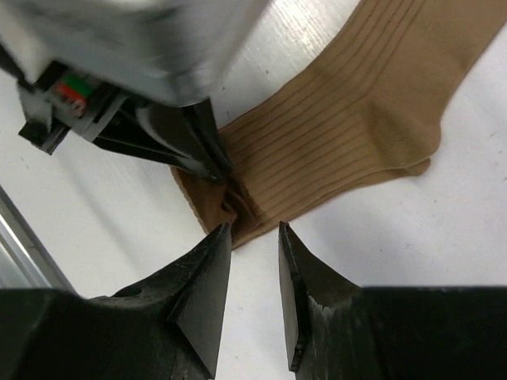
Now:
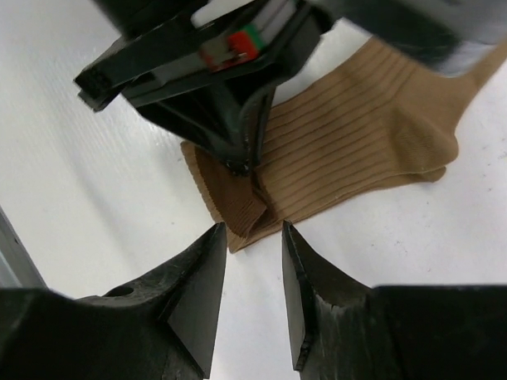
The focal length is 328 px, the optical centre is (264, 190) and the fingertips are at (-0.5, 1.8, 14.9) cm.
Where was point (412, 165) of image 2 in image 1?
[392, 160]
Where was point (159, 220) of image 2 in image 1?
[152, 229]
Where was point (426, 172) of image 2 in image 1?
[408, 166]
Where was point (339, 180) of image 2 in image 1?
[319, 180]
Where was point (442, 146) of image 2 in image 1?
[421, 138]
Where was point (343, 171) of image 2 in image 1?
[323, 170]
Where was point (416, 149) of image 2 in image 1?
[394, 144]
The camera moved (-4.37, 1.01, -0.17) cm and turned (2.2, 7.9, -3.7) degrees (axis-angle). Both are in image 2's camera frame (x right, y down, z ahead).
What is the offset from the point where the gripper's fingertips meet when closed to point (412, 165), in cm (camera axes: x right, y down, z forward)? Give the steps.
In image 1: (392, 160)
Lens distortion: small
With the camera's turn undone = (392, 160) rotated by (-2.2, -7.9, 3.7) degrees = (343, 180)
Shift in x = 343 - 412 = -69 px
Pixels from centre = 343 - 264 = 79 px
Depth = (focal length * move right - pixels from centre * move ahead) / shift = (328 * (-4.37) - 79 * (-0.17)) / (-69) = (-1433.36 - (-13.43)) / (-69) = -1419.93 / (-69) = 20.6 cm
Right of the camera = (x - centre x) * depth / focal length = (412 - 264) * 20.6 / 328 = 9.3 cm
Down from the camera = (y - centre y) * depth / focal length = (165 - 190) * 20.6 / 328 = -1.6 cm
From the fingertips = (right, down, depth) - fingertips = (9.3, -1.6, 20.6) - (-0.5, 1.8, 14.9) = (9.8, -3.4, 5.7) cm
Would the fingertips close on that exact spot? no
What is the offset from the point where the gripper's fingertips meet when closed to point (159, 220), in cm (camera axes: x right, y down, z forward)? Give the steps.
In image 1: (152, 229)
Lens distortion: small
With the camera's turn undone = (152, 229) rotated by (-2.2, -7.9, 3.7) degrees = (95, 235)
Shift in x = 95 - 159 = -64 px
Pixels from centre = 95 - 264 = -169 px
Depth = (focal length * move right - pixels from centre * move ahead) / shift = (328 * (-4.37) - (-169) * (-0.17)) / (-64) = (-1433.36 - 28.73) / (-64) = -1462.09 / (-64) = 22.8 cm
Right of the camera = (x - centre x) * depth / focal length = (159 - 264) * 22.8 / 328 = -7.3 cm
Down from the camera = (y - centre y) * depth / focal length = (220 - 190) * 22.8 / 328 = 2.1 cm
From the fingertips = (right, down, depth) - fingertips = (-7.3, 2.1, 22.8) - (-0.5, 1.8, 14.9) = (-6.8, 0.3, 7.9) cm
Would the fingertips close on that exact spot? no
